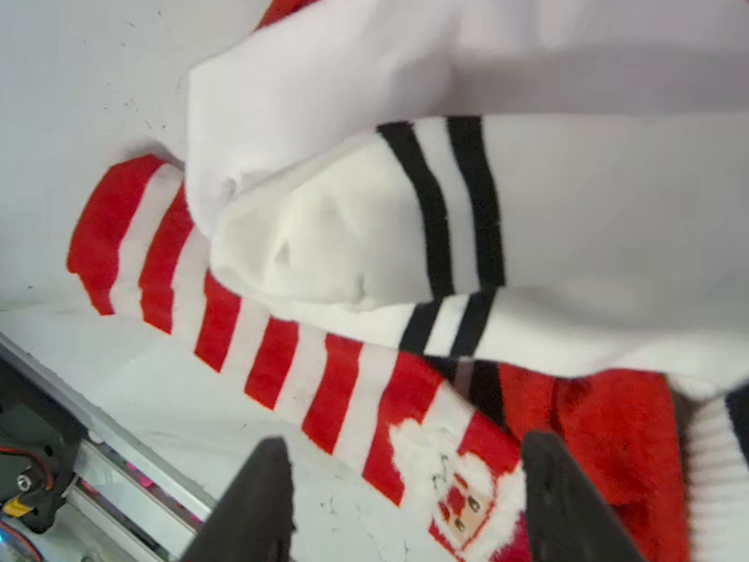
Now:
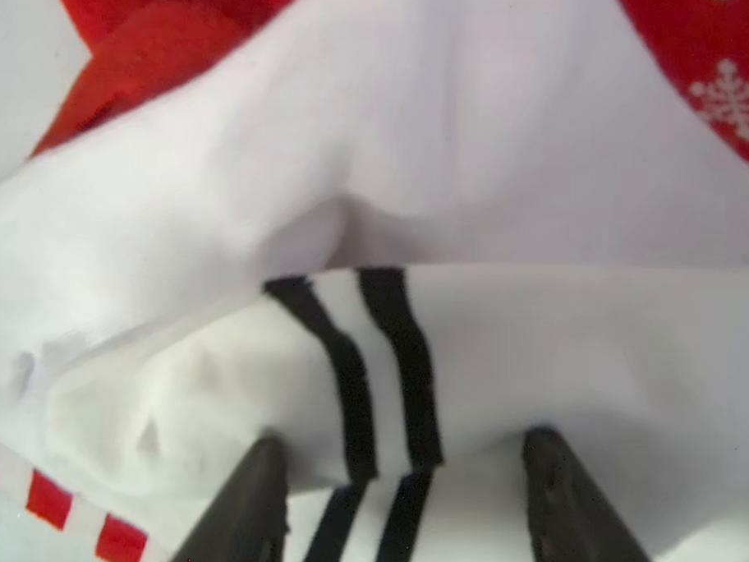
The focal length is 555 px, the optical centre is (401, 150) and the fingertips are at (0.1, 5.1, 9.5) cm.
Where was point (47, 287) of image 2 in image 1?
[250, 128]
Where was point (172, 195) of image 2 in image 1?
[338, 58]
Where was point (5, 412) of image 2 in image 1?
[219, 219]
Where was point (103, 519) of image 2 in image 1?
[254, 356]
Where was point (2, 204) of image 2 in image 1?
[233, 61]
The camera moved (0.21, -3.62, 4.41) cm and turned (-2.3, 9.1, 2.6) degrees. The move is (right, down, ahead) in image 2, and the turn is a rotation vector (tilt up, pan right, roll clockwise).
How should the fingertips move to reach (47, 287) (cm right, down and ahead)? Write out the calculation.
Match in image 1: (250, 128)
Lens distortion: small
Corrected for the turn = (250, 128) rotated by (2.3, -9.1, -2.6) degrees = (148, 113)
Shift in y = 113 − 287 = -174 px
Pixels from centre = 113 − 150 = -37 px
Depth = (focal length × move down − pixels from centre × move ahead) / shift = (555 × (-3.62) − (-37) × 4.41) / (-174) = (-2009.1 − (-163.17)) / (-174) = -1845.93 / (-174) = 10.6 cm
Right of the camera ≈ -6.8 cm
Down from the camera ≈ 2.4 cm
From the fingertips = (right, down, depth) − fingertips = (-6.8, 2.4, 10.6) − (0.1, 5.1, 9.5) = (-6.9, -2.7, 1.1) cm
Is that point where the fingertips would close? no
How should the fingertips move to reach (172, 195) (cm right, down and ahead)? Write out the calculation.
Match in image 1: (338, 58)
Lens distortion: small
Corrected for the turn = (338, 58) rotated by (2.3, -9.1, -2.6) degrees = (241, 37)
Shift in y = 37 − 195 = -158 px
Pixels from centre = 37 − 150 = -113 px
Depth = (focal length × move down − pixels from centre × move ahead) / shift = (555 × (-3.62) − (-113) × 4.41) / (-158) = (-2009.1 − (-498.33)) / (-158) = -1510.77 / (-158) = 9.6 cm
Right of the camera = (x − centre x) × depth / focal length = (172 − 401) × 9.6 / 555 = -4.0 cm
Down from the camera = (y − centre y) × depth / focal length = (195 − 150) × 9.6 / 555 = 0.8 cm
From the fingertips = (right, down, depth) − fingertips = (-4.0, 0.8, 9.6) − (0.1, 5.1, 9.5) = (-4.1, -4.3, 0.1) cm
Is that point where the fingertips would close? no
